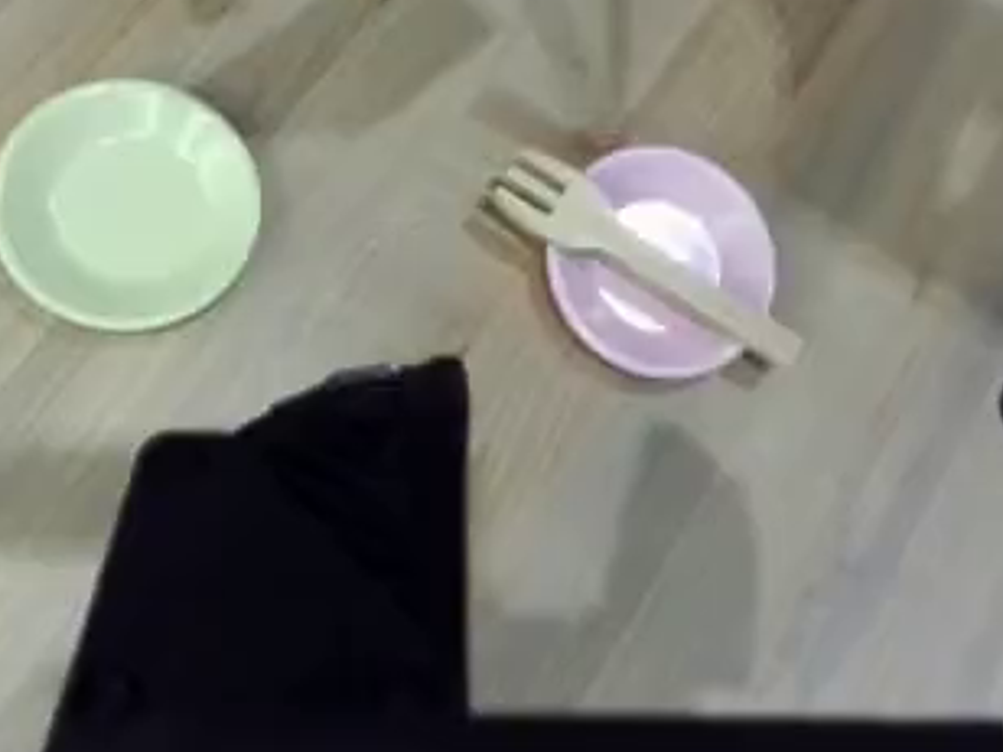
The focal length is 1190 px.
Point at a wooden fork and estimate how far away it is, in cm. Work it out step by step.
Location: (551, 203)
Opposite edges: (502, 174), (794, 332)
Apparent size = sqrt((794 - 502)**2 + (332 - 174)**2) = 332 px
True size ~ 10.8 cm
Distance = focal length * true size / apparent size = 1190 * 10.8 / 332 = 38.7 cm
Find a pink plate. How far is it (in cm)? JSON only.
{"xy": [682, 203], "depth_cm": 40.0}
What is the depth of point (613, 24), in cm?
41.9
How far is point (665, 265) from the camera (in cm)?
38.3
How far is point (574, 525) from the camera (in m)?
0.38
